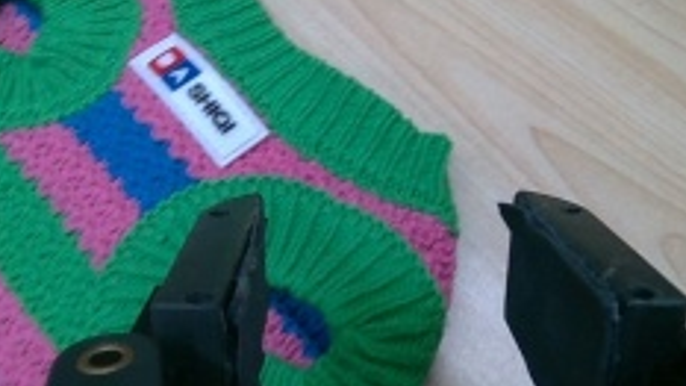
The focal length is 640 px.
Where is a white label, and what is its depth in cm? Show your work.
Location: (198, 95)
Endpoints: (177, 115), (222, 77)
Apparent size = sqrt((222 - 177)**2 + (115 - 77)**2) = 59 px
Physical size ~ 1.4 cm
Depth = focal length * physical size / apparent size = 640 * 1.4 / 59 = 15.2 cm
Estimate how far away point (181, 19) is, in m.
0.17
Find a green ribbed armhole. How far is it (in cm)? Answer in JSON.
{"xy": [345, 131], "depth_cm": 15.0}
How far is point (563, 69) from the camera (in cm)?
17.0
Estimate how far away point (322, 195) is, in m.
0.14
